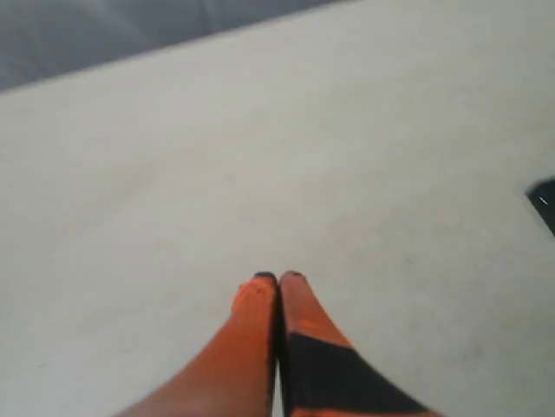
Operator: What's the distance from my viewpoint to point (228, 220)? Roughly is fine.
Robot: 412 millimeters
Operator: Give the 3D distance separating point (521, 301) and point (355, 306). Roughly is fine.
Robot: 137 millimeters
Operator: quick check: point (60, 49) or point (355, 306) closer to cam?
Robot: Point (355, 306)
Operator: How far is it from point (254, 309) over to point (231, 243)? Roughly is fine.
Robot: 309 millimeters
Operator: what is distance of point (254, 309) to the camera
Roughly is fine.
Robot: 93 millimeters
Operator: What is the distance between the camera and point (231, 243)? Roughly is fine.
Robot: 399 millimeters
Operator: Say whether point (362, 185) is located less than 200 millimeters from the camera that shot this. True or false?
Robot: False
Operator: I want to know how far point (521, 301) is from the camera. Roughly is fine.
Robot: 359 millimeters
